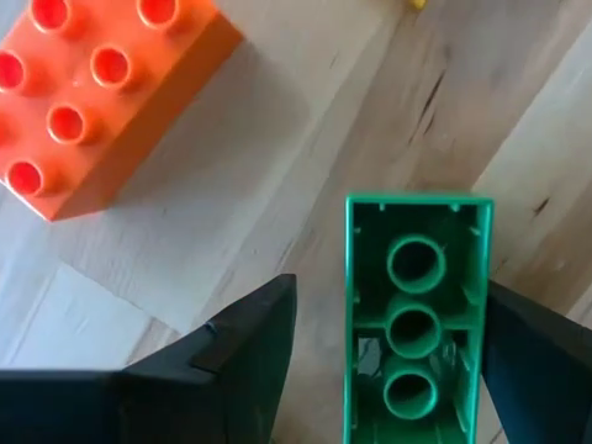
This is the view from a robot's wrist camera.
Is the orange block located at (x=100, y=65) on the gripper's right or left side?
left
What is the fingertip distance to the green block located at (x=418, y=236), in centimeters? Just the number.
3.0
